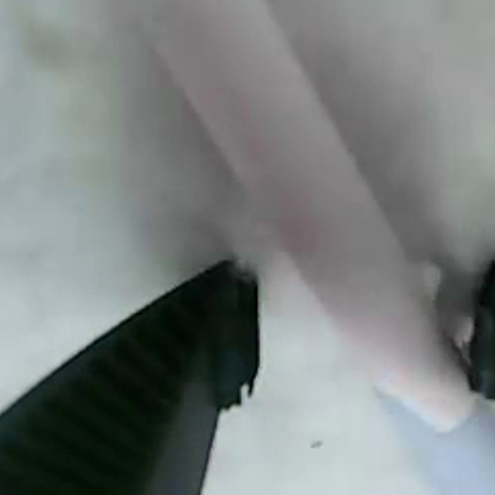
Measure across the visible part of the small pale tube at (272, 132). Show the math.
Real size ≈ 1.6 cm
Endpoints: (226, 159), (322, 104)
Size in the image = √((322 - 226)² + (159 - 104)²) = 111 px
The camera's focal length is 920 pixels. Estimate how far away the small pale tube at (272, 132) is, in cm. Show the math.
Distance = focal length × real size / size in the image = 920 × 1.6 / 111 = 13.3 cm
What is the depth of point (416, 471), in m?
0.16
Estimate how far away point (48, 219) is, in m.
0.14
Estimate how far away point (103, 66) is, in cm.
12.6
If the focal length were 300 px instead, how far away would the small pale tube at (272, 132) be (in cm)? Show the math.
Distance = focal length × real size / size in the image = 300 × 1.6 / 111 = 4.3 cm
